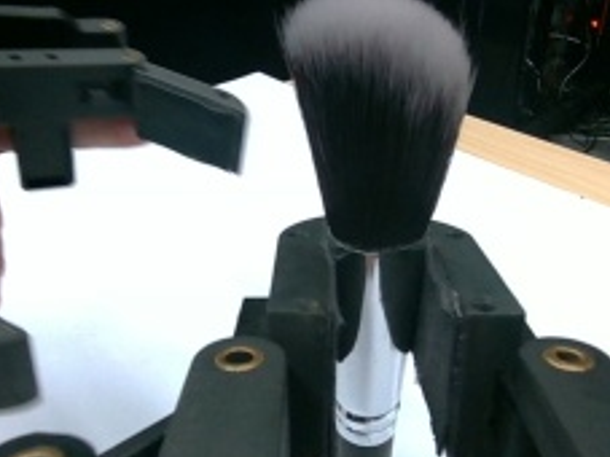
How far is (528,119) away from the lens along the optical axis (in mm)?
1749

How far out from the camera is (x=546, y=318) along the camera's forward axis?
12.48 inches

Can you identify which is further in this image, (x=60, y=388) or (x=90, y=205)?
(x=90, y=205)

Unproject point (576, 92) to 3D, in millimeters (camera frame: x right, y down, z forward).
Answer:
(896, -448, 1900)

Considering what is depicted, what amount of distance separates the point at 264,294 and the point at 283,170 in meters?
0.155

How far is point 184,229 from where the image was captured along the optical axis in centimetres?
41.6

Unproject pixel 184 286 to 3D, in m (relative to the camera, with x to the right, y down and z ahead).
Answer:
(-0.074, 0.036, 0.363)

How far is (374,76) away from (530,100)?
1885mm

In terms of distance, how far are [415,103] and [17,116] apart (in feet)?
0.485

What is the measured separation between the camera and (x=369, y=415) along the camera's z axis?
9.3cm

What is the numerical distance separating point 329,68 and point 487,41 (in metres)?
1.646

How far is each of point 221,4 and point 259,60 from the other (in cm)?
18.5

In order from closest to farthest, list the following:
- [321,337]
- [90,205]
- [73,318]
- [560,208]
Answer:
[321,337] → [73,318] → [560,208] → [90,205]

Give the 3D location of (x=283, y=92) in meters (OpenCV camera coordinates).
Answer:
(-0.022, -0.144, 0.622)

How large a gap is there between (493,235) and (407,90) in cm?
33.6

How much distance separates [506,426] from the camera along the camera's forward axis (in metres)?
0.074

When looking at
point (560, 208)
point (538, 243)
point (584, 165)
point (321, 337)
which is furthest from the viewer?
point (584, 165)

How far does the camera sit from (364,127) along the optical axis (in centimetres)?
7.1

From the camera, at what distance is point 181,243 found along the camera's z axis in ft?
1.318

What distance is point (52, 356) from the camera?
12.63 inches

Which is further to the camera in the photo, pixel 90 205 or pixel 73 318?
pixel 90 205

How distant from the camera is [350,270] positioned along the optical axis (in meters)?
0.080

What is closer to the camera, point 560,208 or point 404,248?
point 404,248
